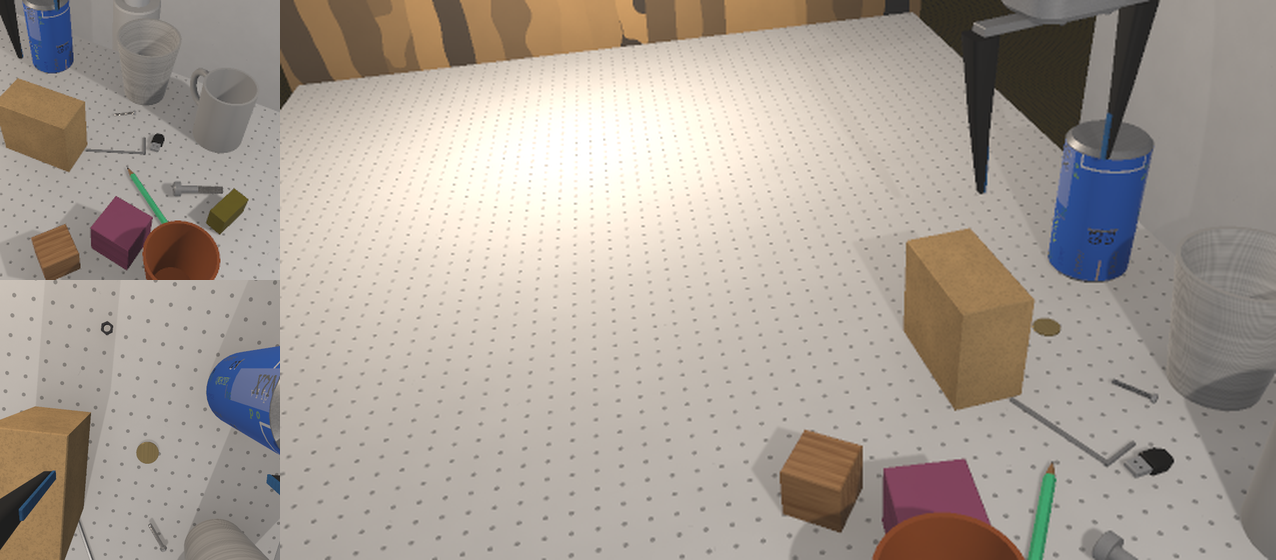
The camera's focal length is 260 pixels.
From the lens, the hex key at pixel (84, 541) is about 10.4 inches away.
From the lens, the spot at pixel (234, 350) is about 9.3 inches away.
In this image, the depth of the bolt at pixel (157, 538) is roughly 10.4 inches.
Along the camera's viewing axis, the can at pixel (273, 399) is 4.9 inches out.
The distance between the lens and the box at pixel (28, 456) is 6.4 inches.
